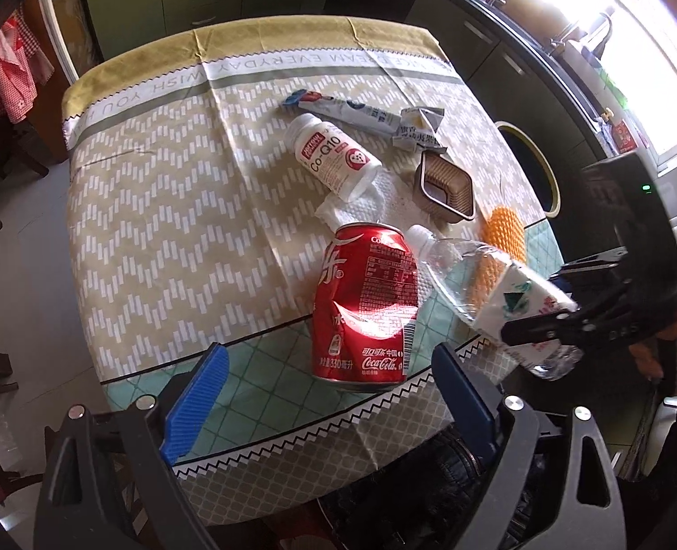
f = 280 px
How far does the camera sit from point (409, 80)? (in centimetres) Answer in JSON.

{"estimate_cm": 32.9}

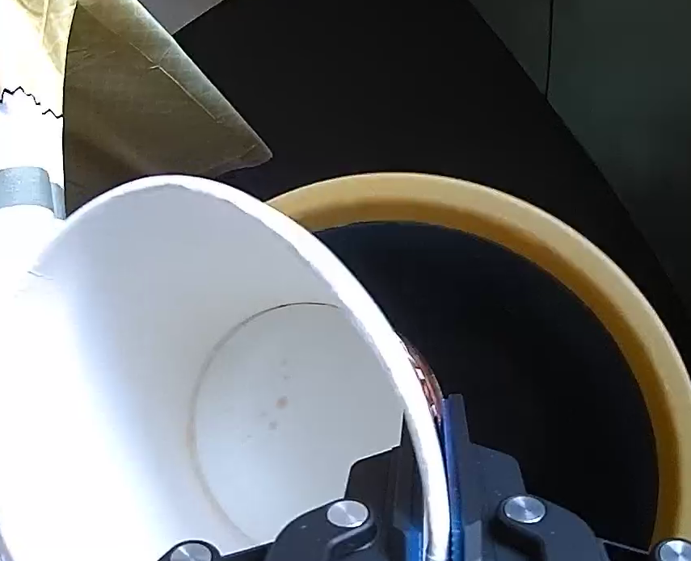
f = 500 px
How far does the camera sit from point (621, 94)? (in centimetres) Answer in JSON.

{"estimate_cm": 50.3}

